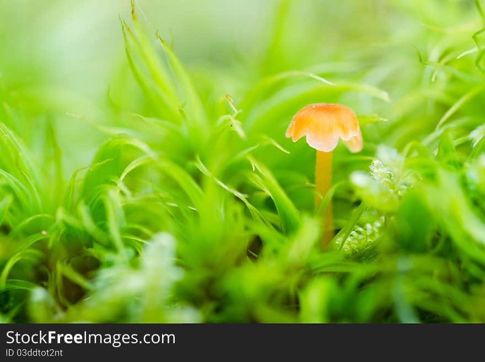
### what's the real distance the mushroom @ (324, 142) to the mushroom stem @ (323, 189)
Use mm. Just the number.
8

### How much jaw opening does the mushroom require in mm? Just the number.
12

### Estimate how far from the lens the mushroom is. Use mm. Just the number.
106

